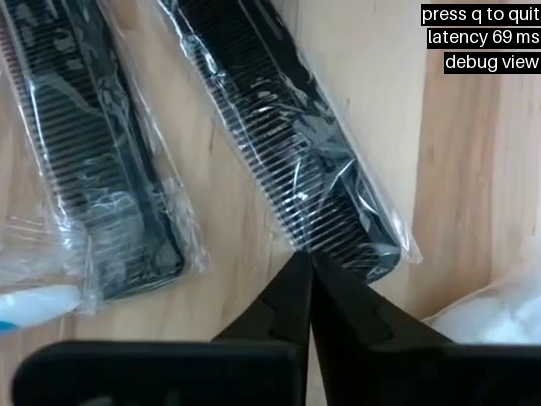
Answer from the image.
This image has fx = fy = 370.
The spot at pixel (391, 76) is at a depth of 12.1 cm.
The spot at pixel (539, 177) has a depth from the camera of 12.1 cm.
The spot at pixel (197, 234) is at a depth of 10.9 cm.
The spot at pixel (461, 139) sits 12.1 cm from the camera.
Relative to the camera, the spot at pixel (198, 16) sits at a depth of 11.6 cm.
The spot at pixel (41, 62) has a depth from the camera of 10.9 cm.
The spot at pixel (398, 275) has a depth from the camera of 11.7 cm.
